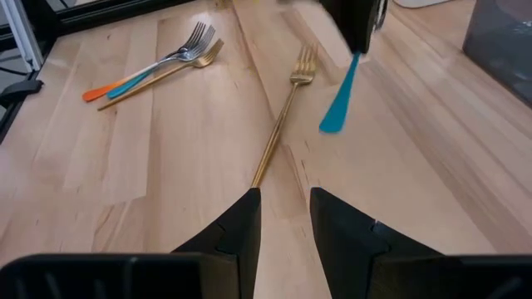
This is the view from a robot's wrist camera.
How far am I from the gold fork @ [281, 124], measured at the fingertips?
Roughly 17.5 centimeters.
